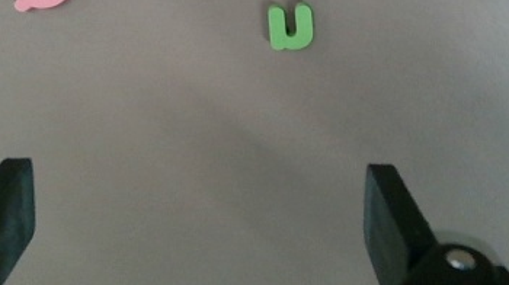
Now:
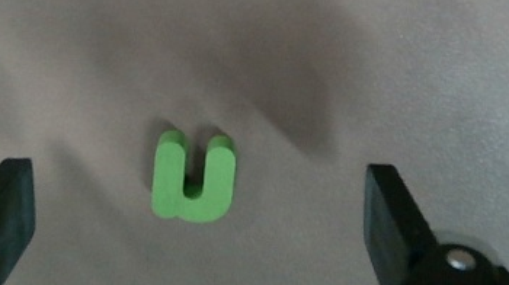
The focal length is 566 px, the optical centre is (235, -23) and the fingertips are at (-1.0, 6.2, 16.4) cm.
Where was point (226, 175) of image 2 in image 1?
[307, 20]
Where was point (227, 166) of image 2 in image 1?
[307, 15]
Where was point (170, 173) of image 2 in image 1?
[278, 24]
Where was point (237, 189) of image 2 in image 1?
[315, 26]
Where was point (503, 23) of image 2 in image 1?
out of view
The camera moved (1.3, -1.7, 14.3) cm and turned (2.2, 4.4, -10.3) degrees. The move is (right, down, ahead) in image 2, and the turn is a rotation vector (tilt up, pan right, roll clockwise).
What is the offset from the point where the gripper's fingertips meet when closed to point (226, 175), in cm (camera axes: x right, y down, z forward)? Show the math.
Match in image 1: (307, 20)
Lens distortion: small
Corrected for the turn = (307, 20) rotated by (-2.2, -4.4, 10.3) degrees = (253, 50)
Disparity in y = 50 - 175 = -125 px
Pixels from centre = 50 - (-23) = 73 px
Depth = (focal length × move down - pixels from centre × move ahead) / disparity = (566 × (-1.7) - 73 × 14.3) / (-125) = (-962.2 - 1043.9) / (-125) = -2006.1 / (-125) = 16.0 cm
Right of the camera = (x - centre x) × depth / focal length = (226 - 235) × 16.0 / 566 = -0.3 cm
Down from the camera = (y - centre y) × depth / focal length = (175 - (-23)) × 16.0 / 566 = 5.6 cm
Offset = (right, down, depth) - fingertips = (-0.3, 5.6, 16.0) - (-1.0, 6.2, 16.4) = (0.7, -0.6, -0.4) cm
Would the fingertips close on that exact spot? yes
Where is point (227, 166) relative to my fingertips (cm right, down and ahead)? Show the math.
Match in image 1: (307, 15)
Lens distortion: small
Corrected for the turn = (307, 15) rotated by (-2.2, -4.4, 10.3) degrees = (254, 45)
Disparity in y = 45 - 166 = -121 px
Pixels from centre = 45 - (-23) = 68 px
Depth = (focal length × move down - pixels from centre × move ahead) / disparity = (566 × (-1.7) - 68 × 14.3) / (-121) = (-962.2 - 972.4) / (-121) = -1934.6 / (-121) = 16.0 cm
Right of the camera = (x - centre x) × depth / focal length = (227 - 235) × 16.0 / 566 = -0.2 cm
Down from the camera = (y - centre y) × depth / focal length = (166 - (-23)) × 16.0 / 566 = 5.3 cm
Offset = (right, down, depth) - fingertips = (-0.2, 5.3, 16.0) - (-1.0, 6.2, 16.4) = (0.8, -0.9, -0.4) cm
Would the fingertips close on that exact spot? yes
